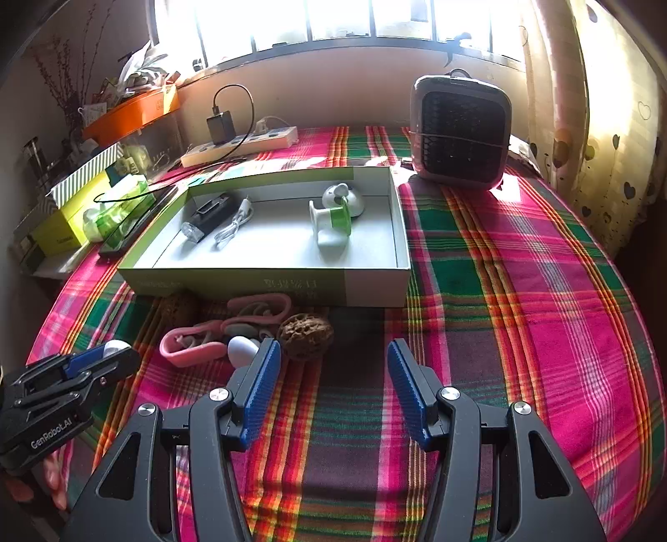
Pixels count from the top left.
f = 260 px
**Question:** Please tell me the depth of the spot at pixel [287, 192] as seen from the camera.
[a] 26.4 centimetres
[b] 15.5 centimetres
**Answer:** a

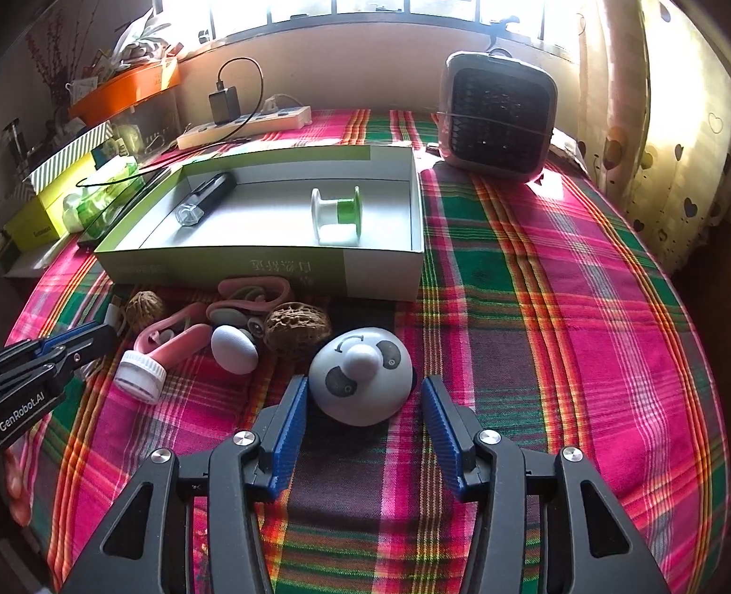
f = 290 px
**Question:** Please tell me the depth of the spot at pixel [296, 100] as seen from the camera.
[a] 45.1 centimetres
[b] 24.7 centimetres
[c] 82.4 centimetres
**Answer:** a

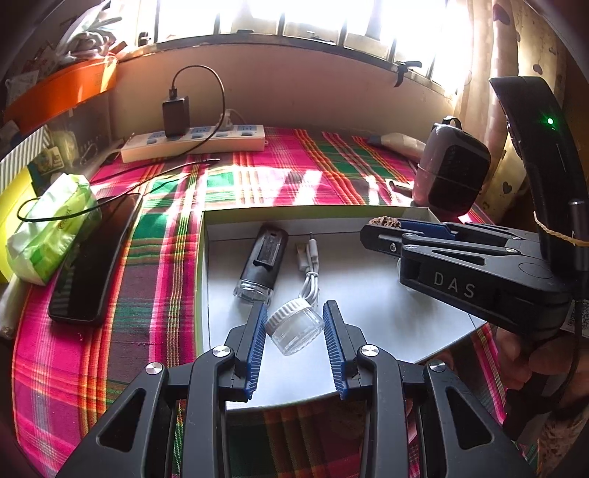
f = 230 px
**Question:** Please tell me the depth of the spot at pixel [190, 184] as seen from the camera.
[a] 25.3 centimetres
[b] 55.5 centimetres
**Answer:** a

